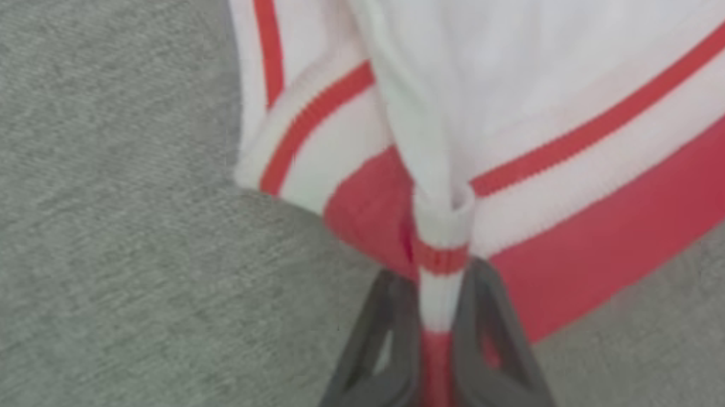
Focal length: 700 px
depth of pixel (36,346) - 0.136 meters
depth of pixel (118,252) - 0.138 meters
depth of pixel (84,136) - 0.139 meters
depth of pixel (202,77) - 0.141 meters
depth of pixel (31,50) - 0.141 meters
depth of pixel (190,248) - 0.138 meters
